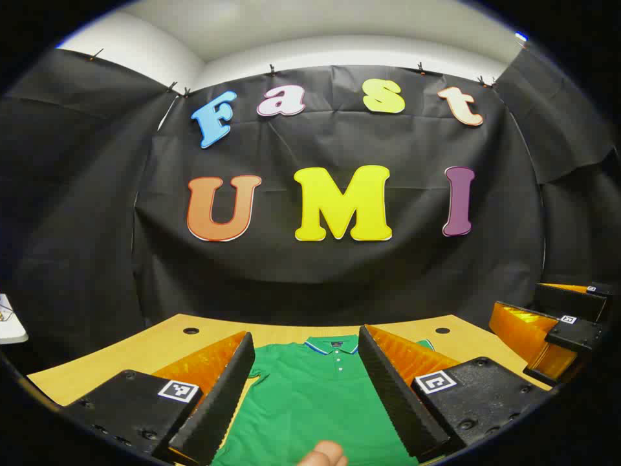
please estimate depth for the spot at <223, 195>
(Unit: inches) The spot at <223, 195> sits about 27.8 in away.
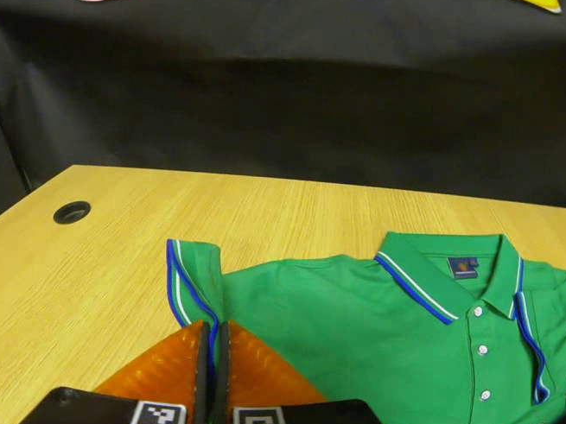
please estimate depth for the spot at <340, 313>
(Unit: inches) The spot at <340, 313> sits about 7.2 in away.
